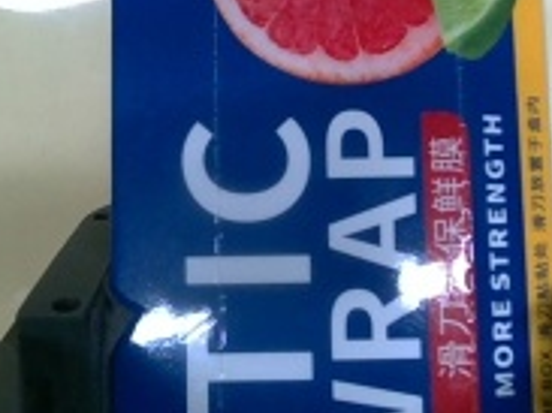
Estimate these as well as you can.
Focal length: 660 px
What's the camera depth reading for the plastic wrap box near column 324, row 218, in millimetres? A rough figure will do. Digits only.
78
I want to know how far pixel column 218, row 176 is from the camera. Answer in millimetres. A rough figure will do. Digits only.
78
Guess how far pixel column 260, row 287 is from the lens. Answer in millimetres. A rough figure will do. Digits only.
78
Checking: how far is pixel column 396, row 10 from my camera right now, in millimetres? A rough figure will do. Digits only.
81
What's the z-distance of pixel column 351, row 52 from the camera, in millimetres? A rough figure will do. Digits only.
80
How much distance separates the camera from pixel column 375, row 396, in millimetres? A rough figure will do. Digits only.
77
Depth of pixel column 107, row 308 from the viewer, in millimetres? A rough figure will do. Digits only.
78
